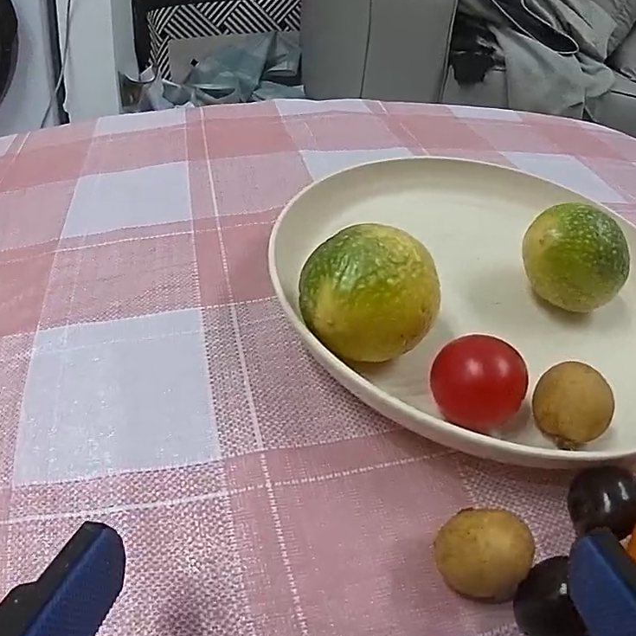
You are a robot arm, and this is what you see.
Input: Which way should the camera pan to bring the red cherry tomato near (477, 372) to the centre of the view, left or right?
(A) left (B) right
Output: (B) right
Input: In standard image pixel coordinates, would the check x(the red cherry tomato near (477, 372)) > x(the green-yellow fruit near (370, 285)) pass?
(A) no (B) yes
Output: (B) yes
